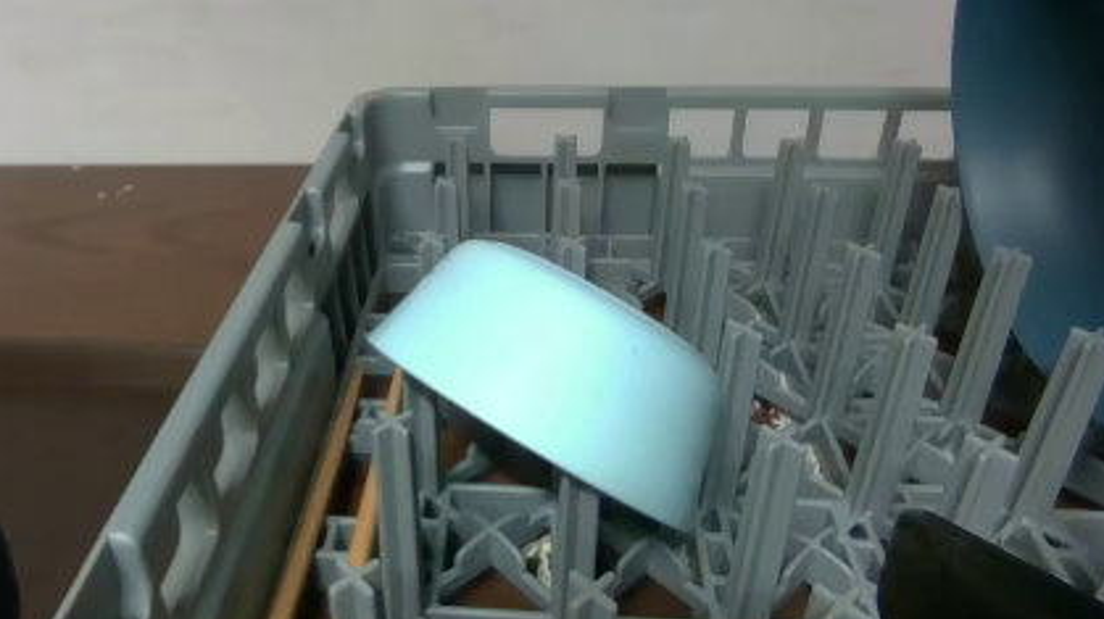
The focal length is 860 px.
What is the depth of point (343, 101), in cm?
60.6
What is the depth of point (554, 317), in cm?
23.5
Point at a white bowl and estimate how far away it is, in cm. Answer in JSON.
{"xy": [504, 333], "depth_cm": 23.6}
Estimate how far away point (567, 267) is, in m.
0.448
